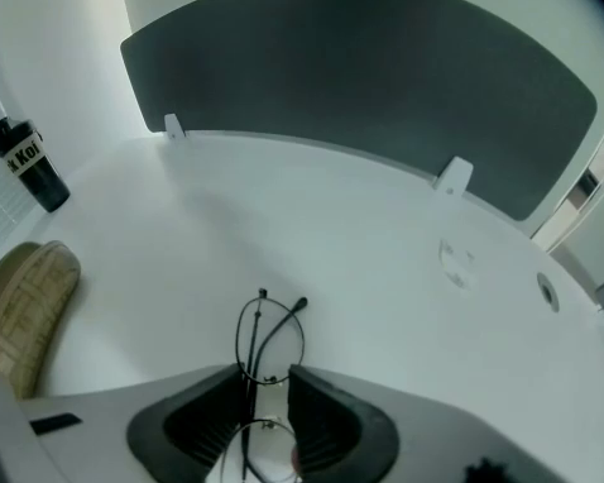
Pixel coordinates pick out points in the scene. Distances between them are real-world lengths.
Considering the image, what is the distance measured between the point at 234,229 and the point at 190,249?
4.7cm

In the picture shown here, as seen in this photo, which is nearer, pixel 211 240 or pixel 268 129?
pixel 211 240

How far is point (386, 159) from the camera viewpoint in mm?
284

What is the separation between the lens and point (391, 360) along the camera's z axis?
116 millimetres

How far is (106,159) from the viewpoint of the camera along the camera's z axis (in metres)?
0.323

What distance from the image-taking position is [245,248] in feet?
0.540

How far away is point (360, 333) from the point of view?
0.418ft

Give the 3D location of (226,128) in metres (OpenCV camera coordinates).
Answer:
(-0.133, -0.218, 0.323)

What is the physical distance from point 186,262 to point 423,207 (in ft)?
0.916

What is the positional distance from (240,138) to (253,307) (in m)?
0.323

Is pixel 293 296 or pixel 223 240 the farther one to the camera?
pixel 223 240

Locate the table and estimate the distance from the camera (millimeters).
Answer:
(392, 250), 181 millimeters

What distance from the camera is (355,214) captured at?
20.8 cm

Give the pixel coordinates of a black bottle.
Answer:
(32,166)

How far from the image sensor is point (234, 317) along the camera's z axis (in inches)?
4.85

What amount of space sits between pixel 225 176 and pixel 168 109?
0.886 ft

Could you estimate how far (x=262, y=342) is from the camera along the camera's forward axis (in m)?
0.115

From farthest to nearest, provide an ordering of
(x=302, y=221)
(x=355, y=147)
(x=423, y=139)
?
1. (x=355, y=147)
2. (x=423, y=139)
3. (x=302, y=221)

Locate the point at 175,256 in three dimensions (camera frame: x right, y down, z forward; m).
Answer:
(-0.117, 0.011, 0.152)

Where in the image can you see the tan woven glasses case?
[19, 315]
